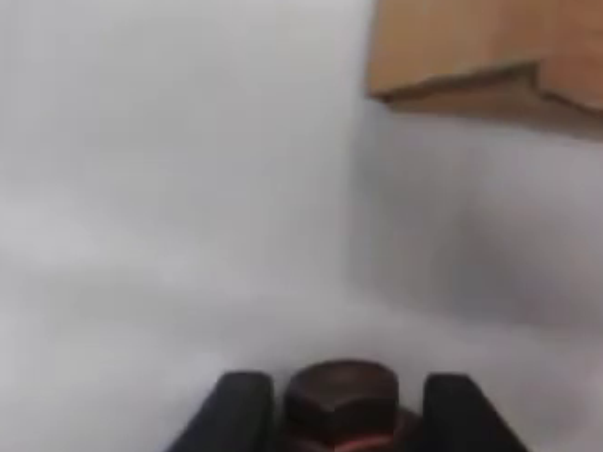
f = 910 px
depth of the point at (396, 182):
126 millimeters.
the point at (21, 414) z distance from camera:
115 millimeters.
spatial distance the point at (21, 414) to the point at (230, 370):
26 millimeters.
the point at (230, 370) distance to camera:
122 millimeters.
